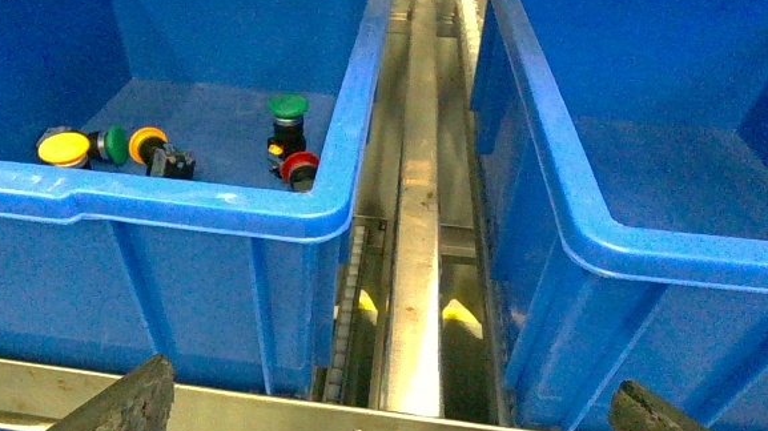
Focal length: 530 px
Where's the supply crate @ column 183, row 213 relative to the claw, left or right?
Left
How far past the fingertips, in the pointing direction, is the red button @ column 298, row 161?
42.6 cm
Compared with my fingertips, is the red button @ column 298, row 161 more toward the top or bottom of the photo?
Top
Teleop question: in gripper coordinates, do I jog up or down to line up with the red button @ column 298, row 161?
Down
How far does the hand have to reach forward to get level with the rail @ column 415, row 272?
25.0 cm
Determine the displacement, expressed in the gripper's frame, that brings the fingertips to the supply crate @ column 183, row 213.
Left by 7.6 cm, down by 2.4 cm, forward by 12.8 cm
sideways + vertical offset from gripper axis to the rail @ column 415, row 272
Right by 4.5 cm, down by 12.6 cm
